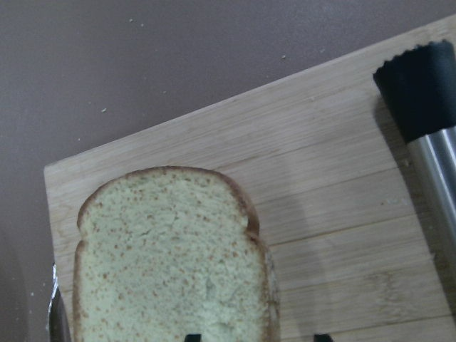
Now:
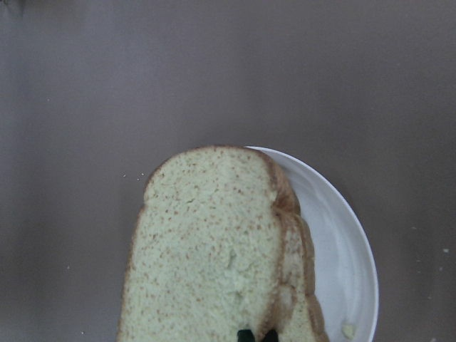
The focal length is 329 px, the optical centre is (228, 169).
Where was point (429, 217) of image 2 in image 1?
[23, 265]
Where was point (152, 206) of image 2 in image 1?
moved
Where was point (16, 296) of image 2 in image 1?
out of view
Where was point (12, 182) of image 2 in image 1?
out of view
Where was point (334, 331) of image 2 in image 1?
out of view
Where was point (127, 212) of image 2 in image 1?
out of view
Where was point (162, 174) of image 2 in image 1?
moved
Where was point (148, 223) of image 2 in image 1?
moved
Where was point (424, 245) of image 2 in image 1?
[21, 291]
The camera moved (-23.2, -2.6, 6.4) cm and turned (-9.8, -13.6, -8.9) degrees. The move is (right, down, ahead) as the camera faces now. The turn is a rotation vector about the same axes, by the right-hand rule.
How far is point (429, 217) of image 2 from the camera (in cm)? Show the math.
Same point in image 1: (23, 265)
Lens distortion: small
Corrected for the turn = (23, 265) rotated by (9.8, 13.6, 8.9) degrees = (116, 177)
Shift in x = 116 - 429 = -313 px
Pixels from centre = 116 - 228 = -112 px
Depth = (focal length × move right - pixels from centre × move ahead) / shift = (329 × (-23.2) - (-112) × 6.4) / (-313) = (-7632.8 - (-716.8)) / (-313) = -6916 / (-313) = 22.1 cm
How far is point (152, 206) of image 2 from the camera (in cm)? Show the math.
Same point in image 1: it moved, so can't triangulate
Estimated depth ≈ 18.4 cm
